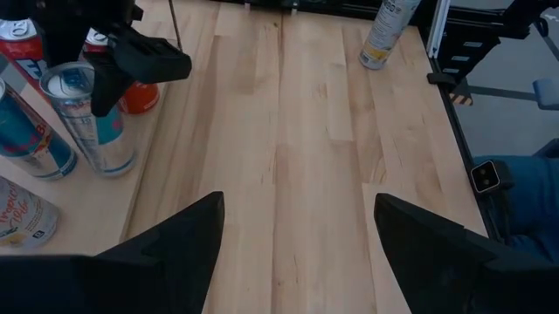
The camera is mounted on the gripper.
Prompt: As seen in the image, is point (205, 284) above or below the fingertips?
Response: Below

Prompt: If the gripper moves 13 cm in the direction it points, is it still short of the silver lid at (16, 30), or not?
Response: Yep

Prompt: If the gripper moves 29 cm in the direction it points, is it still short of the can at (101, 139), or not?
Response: Nope

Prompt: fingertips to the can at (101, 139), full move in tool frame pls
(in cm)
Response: Left by 20.7 cm, down by 2.8 cm, forward by 19.8 cm

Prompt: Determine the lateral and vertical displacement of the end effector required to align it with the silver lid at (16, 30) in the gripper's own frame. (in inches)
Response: Left by 12.0 in, up by 3.3 in

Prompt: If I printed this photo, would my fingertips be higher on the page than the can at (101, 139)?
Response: Nope

